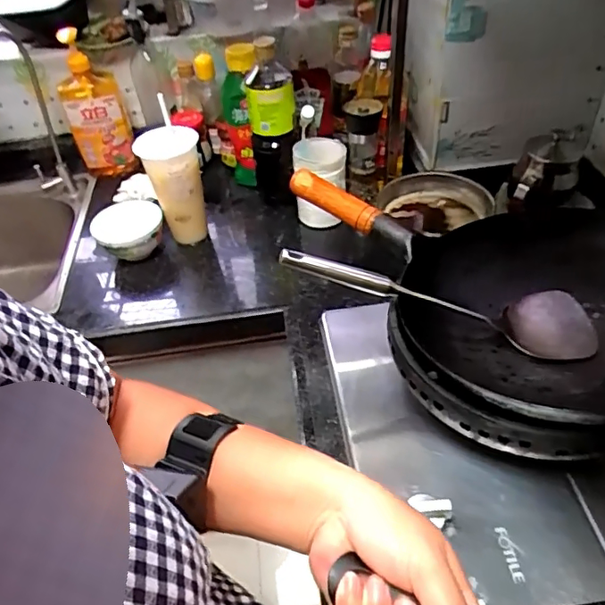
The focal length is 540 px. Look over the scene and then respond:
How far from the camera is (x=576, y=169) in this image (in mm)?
823

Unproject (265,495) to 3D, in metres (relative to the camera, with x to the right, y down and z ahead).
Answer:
(-0.023, 0.121, 0.337)

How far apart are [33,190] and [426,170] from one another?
74.9 cm

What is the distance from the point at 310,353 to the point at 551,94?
1.998 ft

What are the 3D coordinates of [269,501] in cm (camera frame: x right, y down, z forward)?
(-2.0, 12.4, 33.5)

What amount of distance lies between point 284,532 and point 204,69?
908 mm

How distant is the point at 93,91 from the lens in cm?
100.3

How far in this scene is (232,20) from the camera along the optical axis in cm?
101.0

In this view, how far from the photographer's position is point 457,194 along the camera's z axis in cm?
87.0

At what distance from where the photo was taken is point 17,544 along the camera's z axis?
0.196m

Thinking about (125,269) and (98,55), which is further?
(98,55)

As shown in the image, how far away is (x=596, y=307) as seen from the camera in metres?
0.625

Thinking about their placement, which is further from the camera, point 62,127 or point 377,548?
point 62,127

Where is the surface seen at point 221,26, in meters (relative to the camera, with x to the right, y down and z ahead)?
(-0.155, -0.531, 1.038)

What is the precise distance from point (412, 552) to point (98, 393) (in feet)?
0.691

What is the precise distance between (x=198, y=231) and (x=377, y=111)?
345 mm

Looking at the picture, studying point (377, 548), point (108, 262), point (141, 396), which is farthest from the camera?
point (108, 262)

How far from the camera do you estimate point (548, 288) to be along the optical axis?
0.659 meters

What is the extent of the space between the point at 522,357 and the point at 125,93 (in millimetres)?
891

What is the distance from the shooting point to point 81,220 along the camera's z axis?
106.7cm

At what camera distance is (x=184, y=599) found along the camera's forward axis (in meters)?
0.233

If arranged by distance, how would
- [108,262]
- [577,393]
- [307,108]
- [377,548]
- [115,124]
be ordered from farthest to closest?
[108,262] > [115,124] > [307,108] > [577,393] > [377,548]

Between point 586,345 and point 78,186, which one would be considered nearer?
point 586,345
